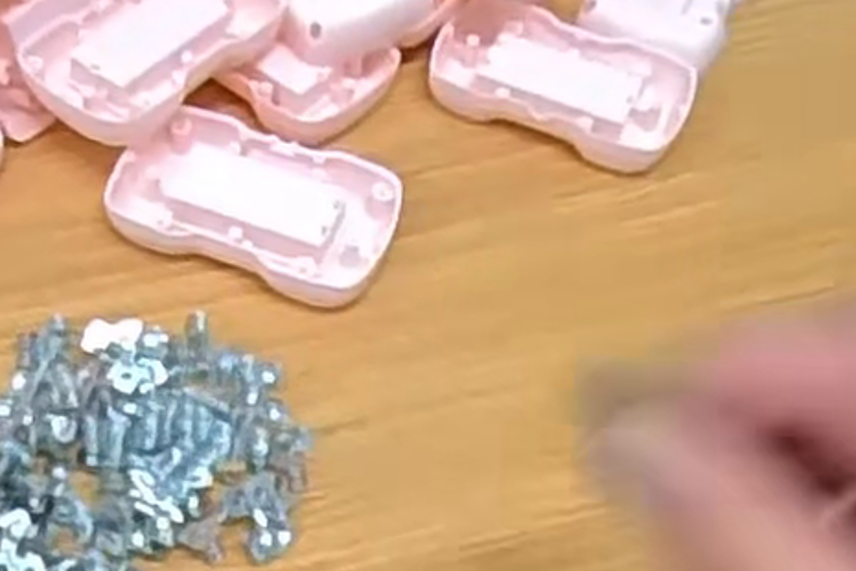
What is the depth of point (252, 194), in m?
0.414
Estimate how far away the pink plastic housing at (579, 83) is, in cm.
46.6
